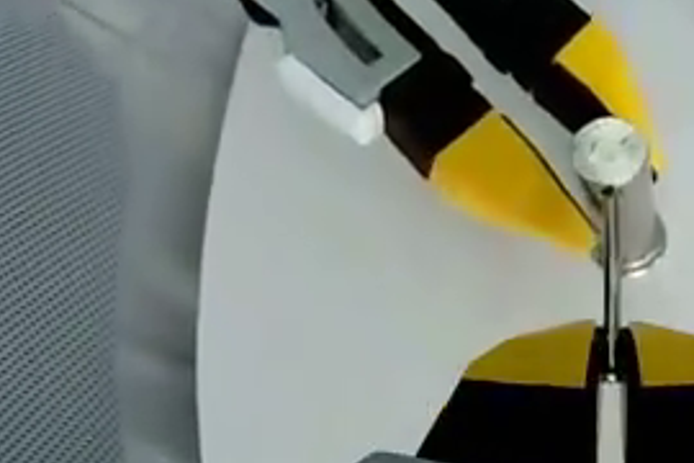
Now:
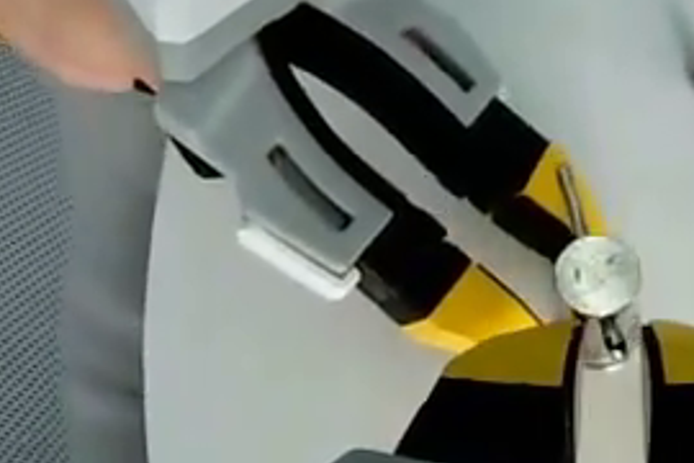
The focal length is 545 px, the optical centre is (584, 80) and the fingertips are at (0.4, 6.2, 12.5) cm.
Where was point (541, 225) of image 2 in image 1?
[571, 96]
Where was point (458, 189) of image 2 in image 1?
[499, 61]
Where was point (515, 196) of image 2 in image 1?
[550, 63]
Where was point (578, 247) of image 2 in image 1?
[598, 125]
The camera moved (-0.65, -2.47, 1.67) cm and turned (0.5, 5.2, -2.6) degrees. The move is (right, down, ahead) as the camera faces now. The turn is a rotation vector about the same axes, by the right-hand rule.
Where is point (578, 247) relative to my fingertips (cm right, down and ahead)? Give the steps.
Match in image 1: (598, 125)
Lens distortion: small
Corrected for the turn = (598, 125) rotated by (-0.5, -5.2, 2.6) degrees = (546, 129)
Shift in y = 129 - 247 = -118 px
Pixels from centre = 129 - 80 = 49 px
Depth = (focal length * move down - pixels from centre * move ahead) / shift = (545 * (-2.47) - 49 * 1.67) / (-118) = (-1346.15 - 81.83) / (-118) = -1427.98 / (-118) = 12.1 cm
Right of the camera = (x - centre x) * depth / focal length = (578 - 584) * 12.1 / 545 = -0.1 cm
Down from the camera = (y - centre y) * depth / focal length = (247 - 80) * 12.1 / 545 = 3.7 cm
Offset = (right, down, depth) - fingertips = (-0.1, 3.7, 12.1) - (0.4, 6.2, 12.5) = (-0.5, -2.5, -0.4) cm
Between the fingers? no
